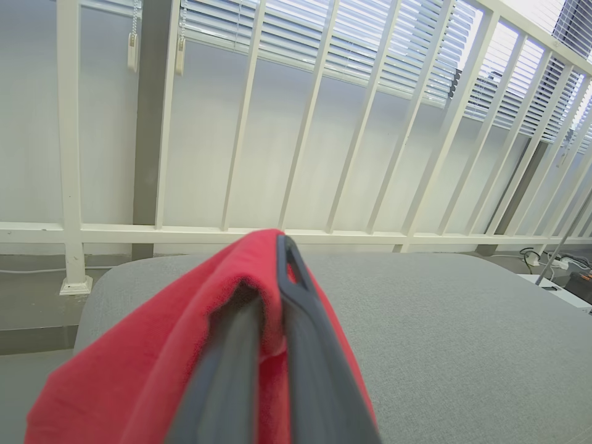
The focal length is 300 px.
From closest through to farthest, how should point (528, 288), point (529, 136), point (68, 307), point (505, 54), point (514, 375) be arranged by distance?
point (514, 375) → point (68, 307) → point (528, 288) → point (505, 54) → point (529, 136)

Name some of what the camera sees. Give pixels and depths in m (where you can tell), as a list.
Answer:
- seat (452, 333): 0.471 m
- red clothing (145, 370)

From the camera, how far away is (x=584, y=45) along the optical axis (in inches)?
58.01

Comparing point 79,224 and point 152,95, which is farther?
point 152,95

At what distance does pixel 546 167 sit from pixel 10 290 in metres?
2.202

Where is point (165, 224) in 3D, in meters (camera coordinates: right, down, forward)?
(-0.461, 0.008, 1.019)

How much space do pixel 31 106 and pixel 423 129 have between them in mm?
1267

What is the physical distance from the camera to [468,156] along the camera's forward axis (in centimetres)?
127.8

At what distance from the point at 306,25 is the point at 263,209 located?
0.617 metres

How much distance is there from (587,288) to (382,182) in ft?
3.808

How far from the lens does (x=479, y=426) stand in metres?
0.337

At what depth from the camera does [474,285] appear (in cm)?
66.1

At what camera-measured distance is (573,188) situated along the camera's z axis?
1674 mm

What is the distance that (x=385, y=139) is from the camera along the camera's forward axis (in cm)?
108.5

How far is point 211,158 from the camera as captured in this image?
0.998 meters

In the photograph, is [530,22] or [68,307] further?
[530,22]

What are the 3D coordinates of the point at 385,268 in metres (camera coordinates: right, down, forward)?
(0.174, 0.092, 0.618)

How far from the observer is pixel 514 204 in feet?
5.579
